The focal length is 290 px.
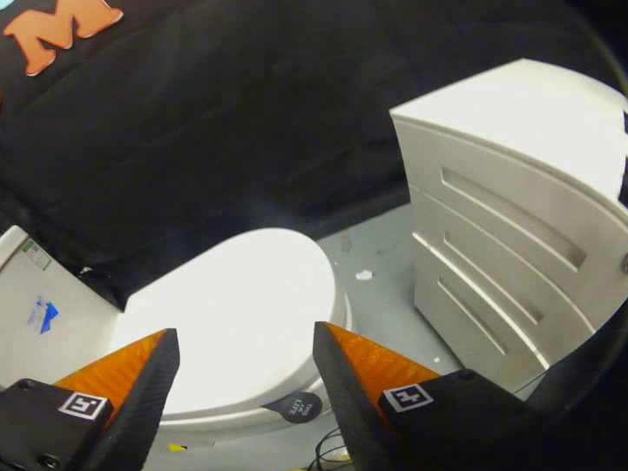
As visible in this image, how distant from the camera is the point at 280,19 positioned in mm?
617

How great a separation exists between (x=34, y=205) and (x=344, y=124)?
3.968 ft

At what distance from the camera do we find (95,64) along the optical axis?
0.493 m

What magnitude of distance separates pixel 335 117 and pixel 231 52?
0.412 metres

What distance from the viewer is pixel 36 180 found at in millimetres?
623

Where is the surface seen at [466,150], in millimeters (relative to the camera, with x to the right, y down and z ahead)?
(172, -99, 266)

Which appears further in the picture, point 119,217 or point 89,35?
point 119,217

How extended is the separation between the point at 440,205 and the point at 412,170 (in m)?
0.073

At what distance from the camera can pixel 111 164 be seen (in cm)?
72.1

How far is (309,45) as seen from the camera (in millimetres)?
697

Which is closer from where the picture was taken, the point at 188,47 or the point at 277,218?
the point at 188,47

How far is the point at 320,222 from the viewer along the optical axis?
45.15 inches

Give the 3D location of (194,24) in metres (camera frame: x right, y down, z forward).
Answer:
(-0.290, -0.696, 0.544)

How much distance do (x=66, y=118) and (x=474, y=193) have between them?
102.9 centimetres

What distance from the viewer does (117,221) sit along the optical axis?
86.5 cm

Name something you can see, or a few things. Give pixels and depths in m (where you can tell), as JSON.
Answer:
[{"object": "grey floor", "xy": [374, 278]}, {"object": "toilet lid", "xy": [240, 313]}, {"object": "dark round tag", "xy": [299, 406]}, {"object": "black cloth wall", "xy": [218, 121], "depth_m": 0.764}, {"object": "toilet tank", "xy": [15, 318], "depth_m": 0.252}, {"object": "white drawer cabinet", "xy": [516, 245]}]

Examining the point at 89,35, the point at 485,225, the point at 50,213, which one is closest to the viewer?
the point at 485,225

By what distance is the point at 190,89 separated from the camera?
2.194 ft
